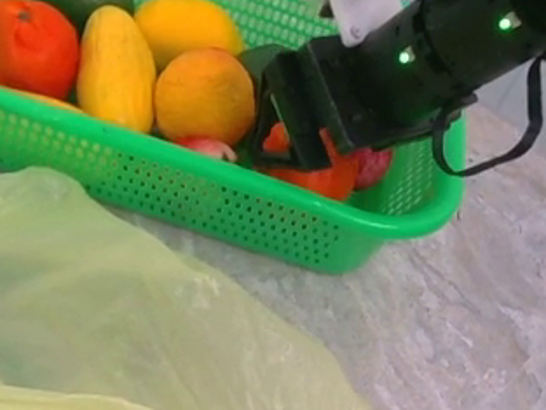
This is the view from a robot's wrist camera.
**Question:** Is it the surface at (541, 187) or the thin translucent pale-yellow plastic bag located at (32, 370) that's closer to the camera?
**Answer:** thin translucent pale-yellow plastic bag located at (32, 370)

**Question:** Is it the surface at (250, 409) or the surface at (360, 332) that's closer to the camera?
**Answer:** surface at (250, 409)

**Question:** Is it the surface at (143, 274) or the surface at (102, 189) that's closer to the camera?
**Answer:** surface at (143, 274)

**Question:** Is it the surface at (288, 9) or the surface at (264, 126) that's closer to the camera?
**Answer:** surface at (264, 126)

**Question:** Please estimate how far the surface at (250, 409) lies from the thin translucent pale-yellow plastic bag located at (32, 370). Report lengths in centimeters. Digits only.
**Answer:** 11.5

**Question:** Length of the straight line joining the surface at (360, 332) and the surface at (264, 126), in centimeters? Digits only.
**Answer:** 15.2

